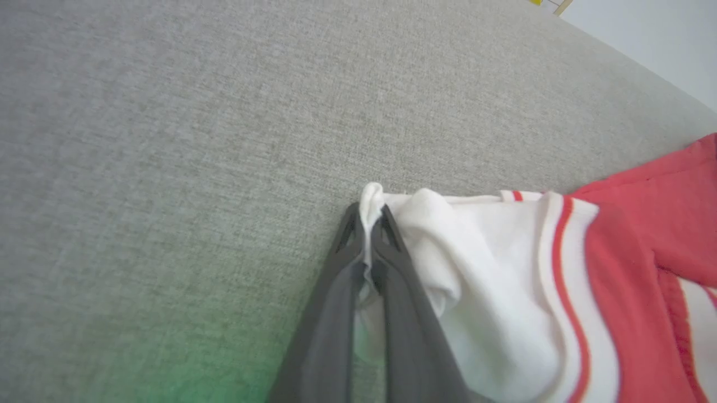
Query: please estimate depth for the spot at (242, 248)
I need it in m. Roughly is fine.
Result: Close to 0.09 m.
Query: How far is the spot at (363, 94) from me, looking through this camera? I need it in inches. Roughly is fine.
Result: Looks like 5 in.
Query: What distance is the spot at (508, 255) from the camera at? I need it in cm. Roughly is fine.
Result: Somewhere near 11 cm.
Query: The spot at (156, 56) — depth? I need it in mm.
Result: It's about 107 mm away.
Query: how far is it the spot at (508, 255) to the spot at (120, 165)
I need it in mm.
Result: Roughly 144 mm.
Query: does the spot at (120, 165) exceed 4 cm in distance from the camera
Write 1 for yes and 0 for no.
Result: 1
